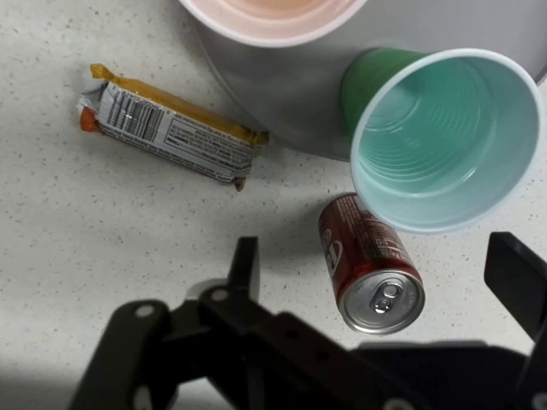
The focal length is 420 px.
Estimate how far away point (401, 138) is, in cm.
29.7
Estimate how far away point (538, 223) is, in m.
0.37
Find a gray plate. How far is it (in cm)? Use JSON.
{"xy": [295, 98], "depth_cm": 29.9}
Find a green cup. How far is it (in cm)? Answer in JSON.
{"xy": [442, 144], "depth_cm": 26.2}
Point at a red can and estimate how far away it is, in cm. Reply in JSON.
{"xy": [362, 248], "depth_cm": 27.4}
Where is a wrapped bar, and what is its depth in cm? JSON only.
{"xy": [173, 131], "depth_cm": 28.3}
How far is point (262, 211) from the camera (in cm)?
34.8
